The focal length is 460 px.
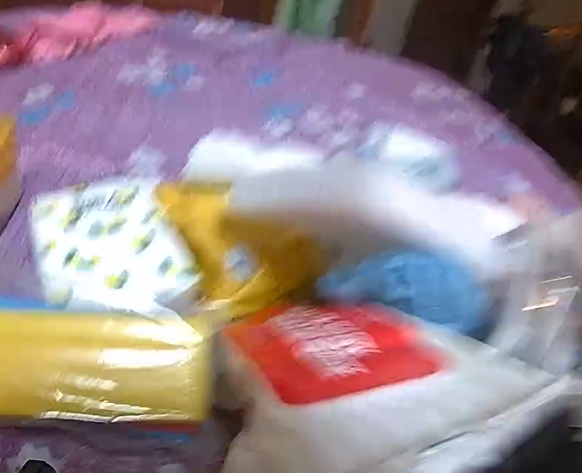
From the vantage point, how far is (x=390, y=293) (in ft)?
0.417

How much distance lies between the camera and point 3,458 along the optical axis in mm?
105

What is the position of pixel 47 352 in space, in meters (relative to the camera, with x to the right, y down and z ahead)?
(-0.067, 0.030, 0.111)

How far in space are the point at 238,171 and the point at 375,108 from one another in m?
0.321

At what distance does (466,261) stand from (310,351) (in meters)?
0.057

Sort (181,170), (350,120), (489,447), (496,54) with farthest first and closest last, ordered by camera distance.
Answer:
(496,54)
(350,120)
(181,170)
(489,447)

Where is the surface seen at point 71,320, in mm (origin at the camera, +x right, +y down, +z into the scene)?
(-62, 22, 118)

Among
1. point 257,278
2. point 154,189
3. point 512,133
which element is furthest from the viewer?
point 512,133

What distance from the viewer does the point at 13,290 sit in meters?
0.153

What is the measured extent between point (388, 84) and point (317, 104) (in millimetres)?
189

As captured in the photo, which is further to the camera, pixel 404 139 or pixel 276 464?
pixel 404 139

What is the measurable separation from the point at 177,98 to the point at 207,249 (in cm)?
22.3

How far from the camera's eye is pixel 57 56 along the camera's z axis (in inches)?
15.45

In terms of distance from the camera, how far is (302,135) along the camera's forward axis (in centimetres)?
34.8

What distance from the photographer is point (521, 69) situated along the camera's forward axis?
2693 millimetres

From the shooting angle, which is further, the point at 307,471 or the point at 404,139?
the point at 404,139

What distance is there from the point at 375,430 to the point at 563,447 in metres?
0.083

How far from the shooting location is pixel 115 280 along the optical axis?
0.150 m

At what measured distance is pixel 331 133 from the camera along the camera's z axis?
1.207 feet

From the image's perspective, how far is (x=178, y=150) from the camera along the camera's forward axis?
280 mm

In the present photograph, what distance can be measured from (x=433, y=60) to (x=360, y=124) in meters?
4.552

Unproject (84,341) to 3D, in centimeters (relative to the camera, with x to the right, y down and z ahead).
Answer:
(-5.7, 2.8, 11.5)
